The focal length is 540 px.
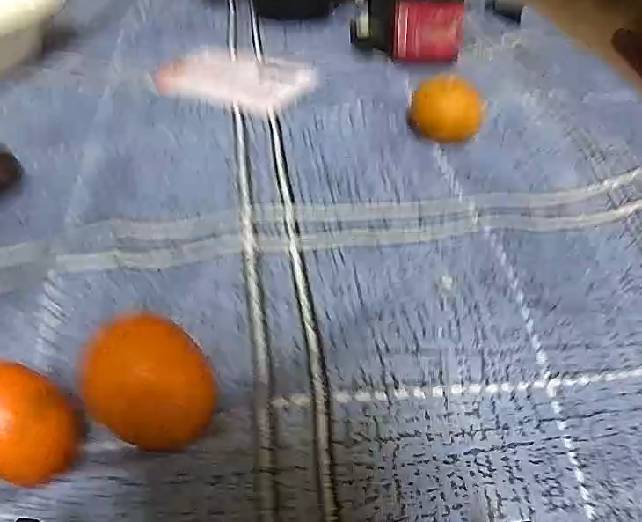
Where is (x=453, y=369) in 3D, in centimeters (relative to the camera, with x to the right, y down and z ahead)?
(3.9, 3.1, 15.3)

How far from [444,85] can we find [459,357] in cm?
13.3

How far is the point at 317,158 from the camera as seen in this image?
9.00 inches

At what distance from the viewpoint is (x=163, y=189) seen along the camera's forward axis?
21.2cm

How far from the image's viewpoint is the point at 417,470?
0.13 metres

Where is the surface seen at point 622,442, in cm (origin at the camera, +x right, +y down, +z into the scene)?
(9.1, 4.9, 13.6)

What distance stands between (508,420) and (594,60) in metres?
0.27

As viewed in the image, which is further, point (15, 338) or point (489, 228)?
point (489, 228)

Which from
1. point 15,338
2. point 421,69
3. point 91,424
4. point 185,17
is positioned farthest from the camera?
point 185,17

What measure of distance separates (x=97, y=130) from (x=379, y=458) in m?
0.21

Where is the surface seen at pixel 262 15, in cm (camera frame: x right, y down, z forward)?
(-3.7, -17.4, 35.0)

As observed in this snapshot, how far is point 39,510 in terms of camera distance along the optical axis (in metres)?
0.12

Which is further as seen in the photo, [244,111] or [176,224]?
[244,111]

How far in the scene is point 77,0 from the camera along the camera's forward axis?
412mm

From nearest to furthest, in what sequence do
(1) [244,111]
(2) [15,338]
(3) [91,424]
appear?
(3) [91,424], (2) [15,338], (1) [244,111]

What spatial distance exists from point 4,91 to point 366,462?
307mm

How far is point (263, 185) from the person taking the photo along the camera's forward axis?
21.4 cm

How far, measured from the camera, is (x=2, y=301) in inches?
6.64

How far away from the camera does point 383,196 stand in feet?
0.69

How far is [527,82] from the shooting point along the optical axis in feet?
0.90

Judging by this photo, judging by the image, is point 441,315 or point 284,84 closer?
point 441,315

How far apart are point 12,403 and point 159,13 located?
34.7 centimetres

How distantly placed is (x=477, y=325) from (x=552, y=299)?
3.2 centimetres
